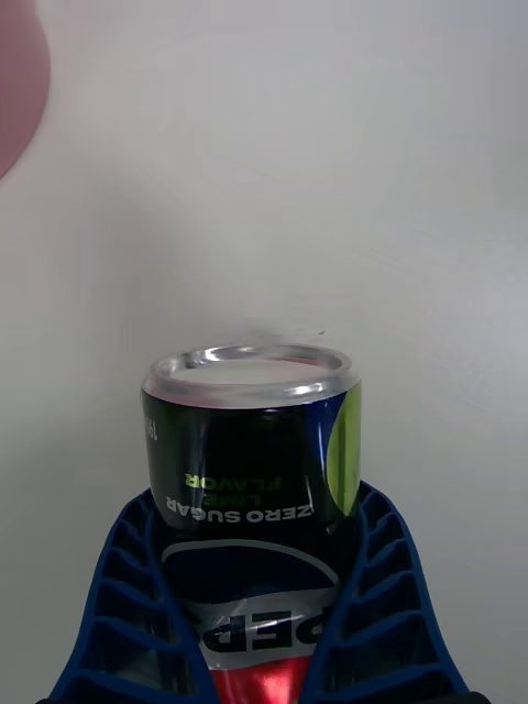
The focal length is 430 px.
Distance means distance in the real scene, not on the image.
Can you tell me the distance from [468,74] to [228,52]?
11.5 cm

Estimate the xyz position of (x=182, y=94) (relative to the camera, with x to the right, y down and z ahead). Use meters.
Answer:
(-0.035, -0.115, 0.189)

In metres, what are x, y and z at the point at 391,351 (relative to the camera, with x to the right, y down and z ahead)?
(0.052, -0.001, 0.174)

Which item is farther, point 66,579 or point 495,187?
point 495,187

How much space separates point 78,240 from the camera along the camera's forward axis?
0.173 meters

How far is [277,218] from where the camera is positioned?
0.182 metres

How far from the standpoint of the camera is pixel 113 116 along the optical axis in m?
0.184

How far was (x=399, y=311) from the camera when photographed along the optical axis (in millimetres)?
177

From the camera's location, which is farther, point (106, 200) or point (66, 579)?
point (106, 200)

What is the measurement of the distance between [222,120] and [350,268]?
0.284 ft

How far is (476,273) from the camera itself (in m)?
0.183

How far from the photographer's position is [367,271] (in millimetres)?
180

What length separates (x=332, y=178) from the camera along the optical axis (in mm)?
188

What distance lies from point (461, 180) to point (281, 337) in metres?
0.111

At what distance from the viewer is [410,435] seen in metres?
0.168

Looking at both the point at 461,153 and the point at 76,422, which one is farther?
the point at 461,153

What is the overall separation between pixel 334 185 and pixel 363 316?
0.060 meters
